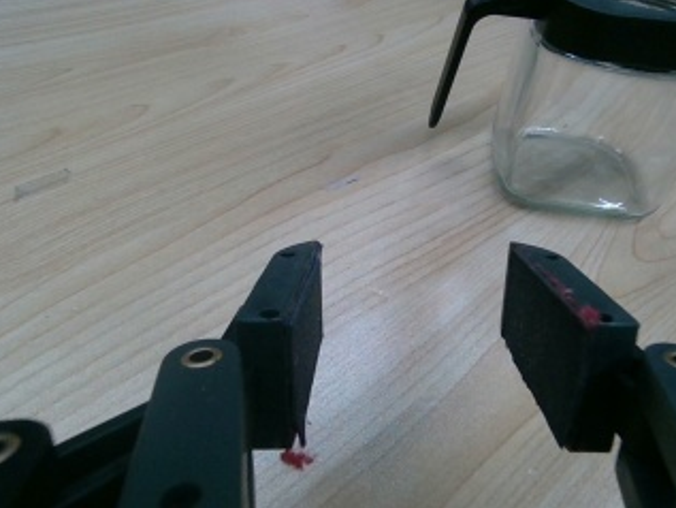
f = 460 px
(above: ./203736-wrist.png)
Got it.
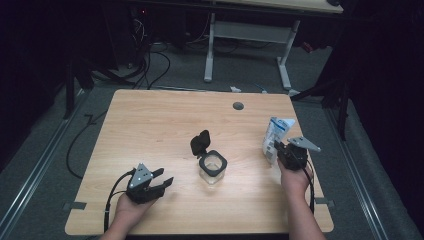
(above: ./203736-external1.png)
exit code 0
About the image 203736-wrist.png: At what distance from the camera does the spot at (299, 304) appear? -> Somewhere near 79 millimeters.
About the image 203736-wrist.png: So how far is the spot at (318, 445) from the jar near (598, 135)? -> It's about 147 millimeters.
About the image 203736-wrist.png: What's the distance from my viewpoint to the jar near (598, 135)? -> The jar near (598, 135) sits about 167 millimeters away.
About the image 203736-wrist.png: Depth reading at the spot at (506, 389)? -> 137 millimeters, roughly.
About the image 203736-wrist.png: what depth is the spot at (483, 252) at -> It's 178 millimeters away.
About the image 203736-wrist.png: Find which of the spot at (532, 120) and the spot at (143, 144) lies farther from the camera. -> The farther one is the spot at (143, 144).
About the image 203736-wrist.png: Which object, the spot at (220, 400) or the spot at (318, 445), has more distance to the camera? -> the spot at (318, 445)
